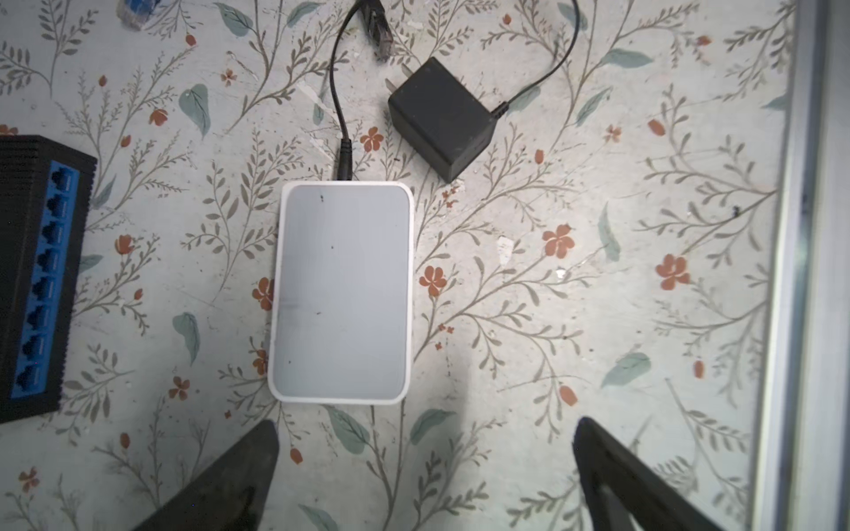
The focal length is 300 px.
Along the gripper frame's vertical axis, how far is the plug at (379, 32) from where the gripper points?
up: 12.4 cm
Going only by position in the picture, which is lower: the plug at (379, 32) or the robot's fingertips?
the robot's fingertips
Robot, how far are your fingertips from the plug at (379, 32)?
19.7 cm
